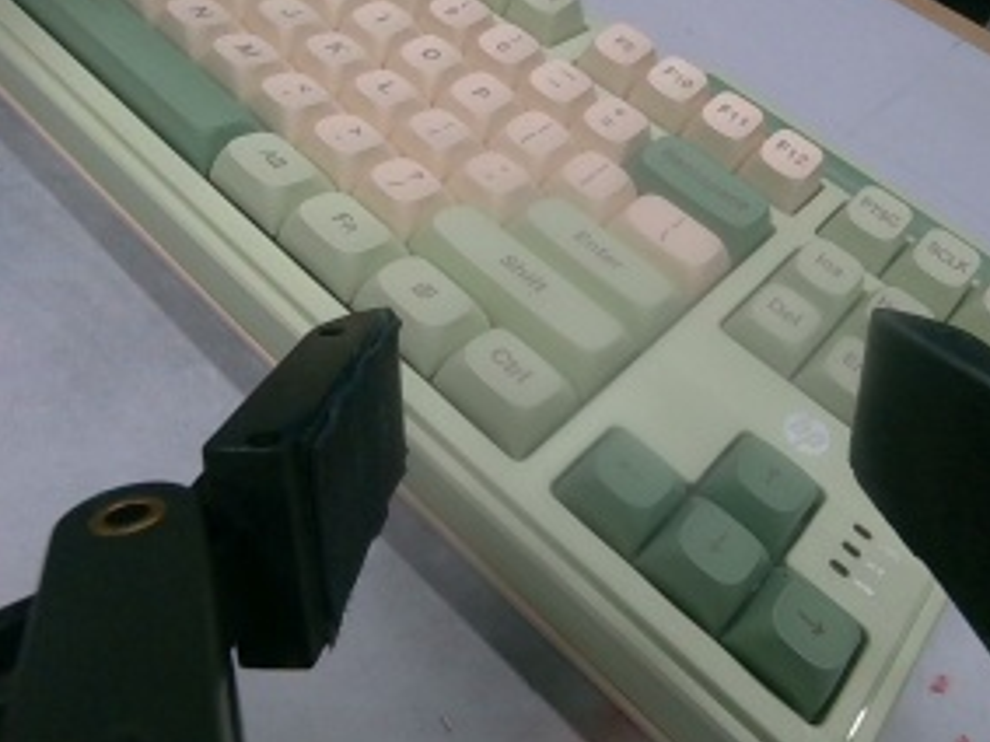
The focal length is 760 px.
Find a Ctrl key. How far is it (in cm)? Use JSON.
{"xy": [505, 386], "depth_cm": 13.9}
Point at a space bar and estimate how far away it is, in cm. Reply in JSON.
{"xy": [110, 36], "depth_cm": 17.4}
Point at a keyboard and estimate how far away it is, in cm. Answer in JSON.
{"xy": [351, 103], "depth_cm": 18.2}
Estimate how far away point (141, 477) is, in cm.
14.0
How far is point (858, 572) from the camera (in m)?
0.14
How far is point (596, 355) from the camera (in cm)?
14.7
